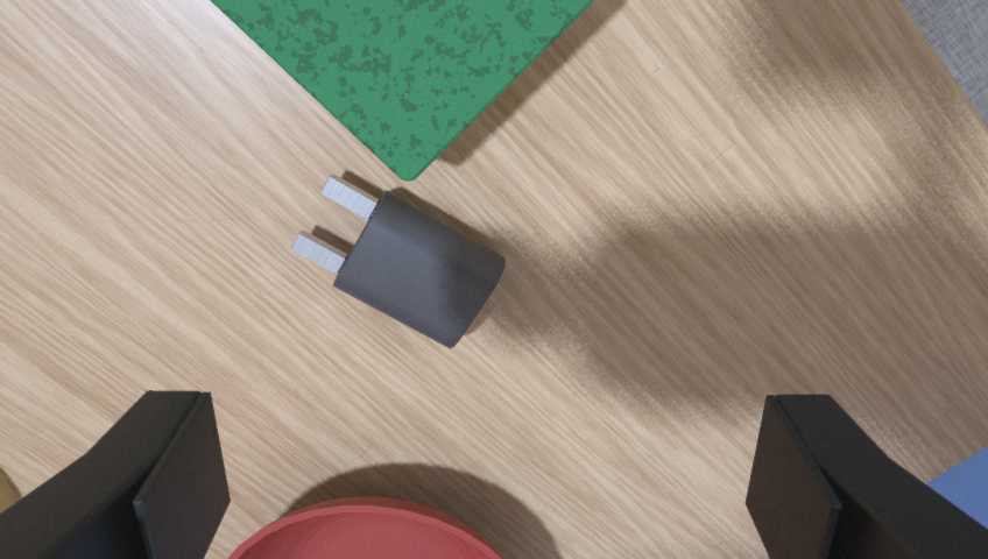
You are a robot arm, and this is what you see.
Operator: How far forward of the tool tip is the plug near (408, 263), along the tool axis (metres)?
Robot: Something like 0.107 metres.
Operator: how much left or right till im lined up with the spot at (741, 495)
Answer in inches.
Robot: 3.9 inches to the right, roughly.
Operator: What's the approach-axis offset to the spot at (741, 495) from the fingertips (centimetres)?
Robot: Around 12.3 centimetres to go.
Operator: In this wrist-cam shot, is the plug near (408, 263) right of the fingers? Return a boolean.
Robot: false
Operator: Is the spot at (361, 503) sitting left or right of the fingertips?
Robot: Left for the spot at (361, 503).
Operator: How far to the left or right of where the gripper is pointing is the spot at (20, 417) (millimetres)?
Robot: Should be 178 millimetres to the left.
